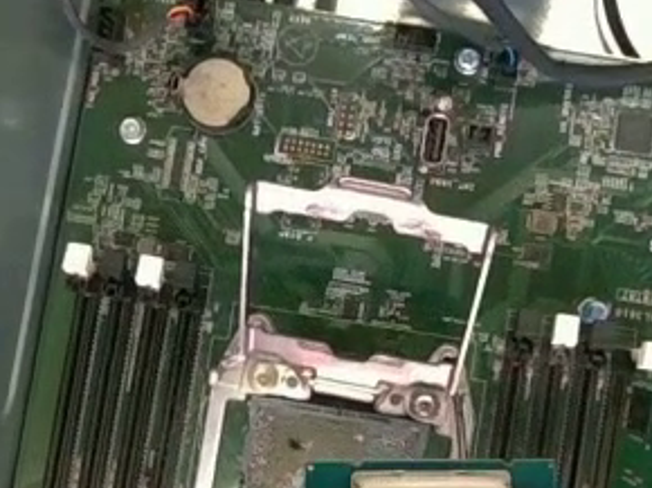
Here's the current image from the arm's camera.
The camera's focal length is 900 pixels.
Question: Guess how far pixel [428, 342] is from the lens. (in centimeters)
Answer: Close to 25.7 centimeters.

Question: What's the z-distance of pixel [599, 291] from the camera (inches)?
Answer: Somewhere near 10.0 inches.

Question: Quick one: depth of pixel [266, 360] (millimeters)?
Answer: I'd estimate 255 millimeters.

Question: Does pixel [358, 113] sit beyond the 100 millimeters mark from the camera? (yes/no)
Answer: Yes

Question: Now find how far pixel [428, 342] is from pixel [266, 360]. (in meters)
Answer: The distance is about 0.046 meters.

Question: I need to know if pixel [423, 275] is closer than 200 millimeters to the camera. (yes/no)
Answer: No

